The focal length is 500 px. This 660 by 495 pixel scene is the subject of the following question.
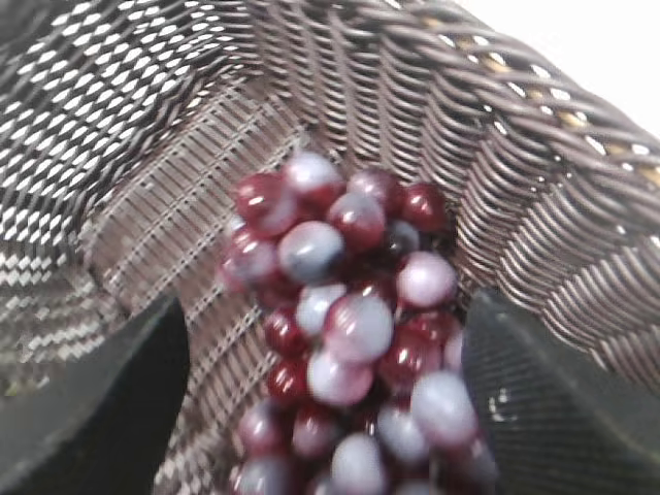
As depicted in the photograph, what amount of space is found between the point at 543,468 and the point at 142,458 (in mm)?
71

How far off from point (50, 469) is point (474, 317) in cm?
8.3

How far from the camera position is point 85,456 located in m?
0.074

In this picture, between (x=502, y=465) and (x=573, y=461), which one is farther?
(x=502, y=465)

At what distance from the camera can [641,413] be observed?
0.234 ft

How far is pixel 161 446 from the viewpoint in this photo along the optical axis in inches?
4.12

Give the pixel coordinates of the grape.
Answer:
(351, 310)

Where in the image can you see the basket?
[516, 186]

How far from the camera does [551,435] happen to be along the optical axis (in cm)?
8.0

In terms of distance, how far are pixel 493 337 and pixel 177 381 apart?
0.069 meters

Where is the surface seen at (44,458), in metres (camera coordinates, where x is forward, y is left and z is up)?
(0.064, 0.036, -0.029)

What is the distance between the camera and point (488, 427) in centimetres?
10.7

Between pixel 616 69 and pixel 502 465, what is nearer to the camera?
pixel 502 465

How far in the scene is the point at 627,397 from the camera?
0.249ft

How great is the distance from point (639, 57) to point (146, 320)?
0.231 meters

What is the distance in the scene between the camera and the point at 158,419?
0.103 meters

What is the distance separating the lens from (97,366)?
3.45 inches

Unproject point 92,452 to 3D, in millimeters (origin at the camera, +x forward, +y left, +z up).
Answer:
(76, 36, -33)
